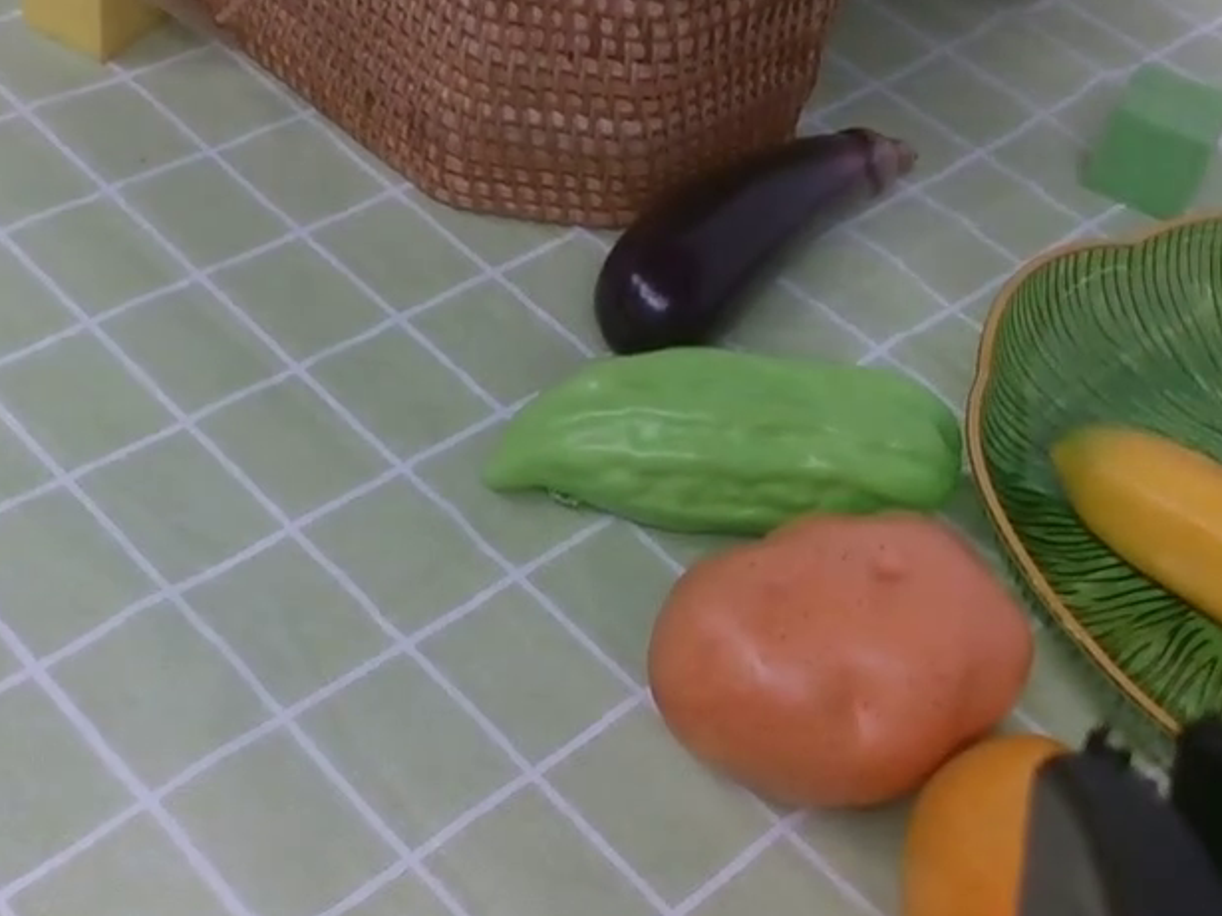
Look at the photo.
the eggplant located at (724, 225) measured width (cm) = 3.7
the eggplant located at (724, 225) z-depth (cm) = 53.9
